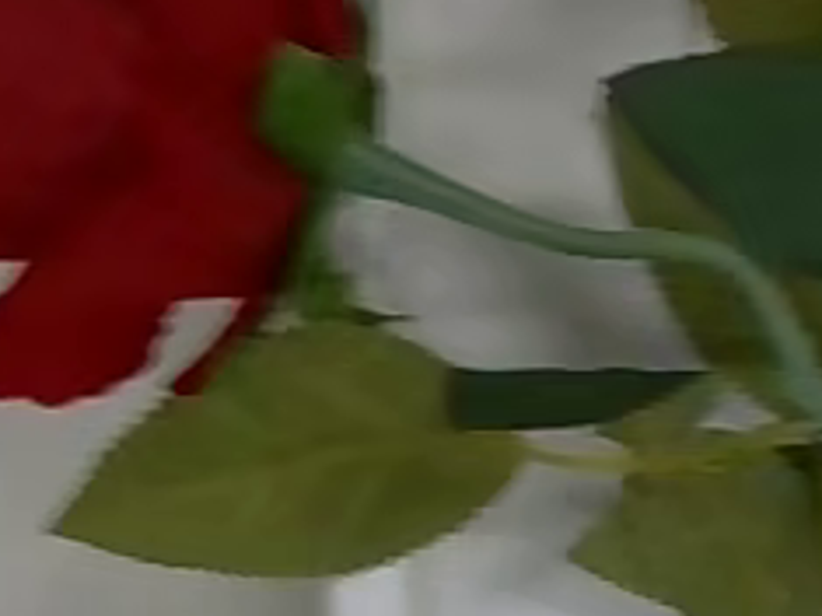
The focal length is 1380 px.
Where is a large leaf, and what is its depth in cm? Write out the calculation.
Position in the image: (320, 453)
Edge pixels: (214, 378), (345, 572)
Apparent span = sqrt((345 - 214)**2 + (572 - 378)**2) = 234 px
Actual span ~ 3.8 cm
Depth = focal length * actual span / apparent span = 1380 * 3.8 / 234 = 22.4 cm
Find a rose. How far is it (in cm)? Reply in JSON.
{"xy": [92, 78], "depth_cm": 16.7}
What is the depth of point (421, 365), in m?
0.23
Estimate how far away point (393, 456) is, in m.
0.23
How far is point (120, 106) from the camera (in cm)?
16.9
